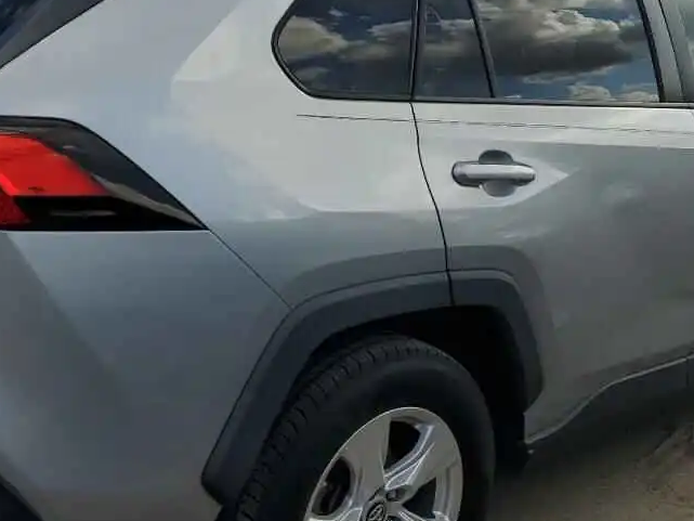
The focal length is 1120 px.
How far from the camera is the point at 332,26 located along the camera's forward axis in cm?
243

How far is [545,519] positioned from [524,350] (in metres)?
0.93

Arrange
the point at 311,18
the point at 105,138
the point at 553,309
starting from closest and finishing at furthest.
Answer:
the point at 105,138, the point at 311,18, the point at 553,309

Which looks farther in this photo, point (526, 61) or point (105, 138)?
point (526, 61)

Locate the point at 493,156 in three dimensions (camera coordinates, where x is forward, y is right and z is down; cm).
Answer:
(264, 35, -25)

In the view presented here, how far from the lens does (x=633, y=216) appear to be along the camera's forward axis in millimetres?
3002

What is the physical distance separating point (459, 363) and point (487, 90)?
671mm

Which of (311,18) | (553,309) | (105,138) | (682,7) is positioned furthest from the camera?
(682,7)

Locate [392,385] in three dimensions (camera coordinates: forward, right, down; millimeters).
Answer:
(2474, 100, 272)

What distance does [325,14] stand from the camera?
2422 mm

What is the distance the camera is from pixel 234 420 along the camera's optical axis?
87.0 inches

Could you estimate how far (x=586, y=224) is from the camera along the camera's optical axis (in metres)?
2.86

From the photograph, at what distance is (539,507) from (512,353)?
0.98 meters

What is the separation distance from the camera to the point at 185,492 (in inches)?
86.0

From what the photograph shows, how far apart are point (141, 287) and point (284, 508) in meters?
0.59

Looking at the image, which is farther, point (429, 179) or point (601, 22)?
point (601, 22)

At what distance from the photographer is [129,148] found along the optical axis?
6.69 ft

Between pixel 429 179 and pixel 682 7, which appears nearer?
pixel 429 179

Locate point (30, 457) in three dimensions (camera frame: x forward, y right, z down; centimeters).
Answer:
(203, -57, 35)

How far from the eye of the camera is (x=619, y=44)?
125 inches

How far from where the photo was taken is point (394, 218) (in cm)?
241

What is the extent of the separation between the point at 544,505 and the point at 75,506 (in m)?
1.90

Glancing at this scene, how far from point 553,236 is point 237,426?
988 mm
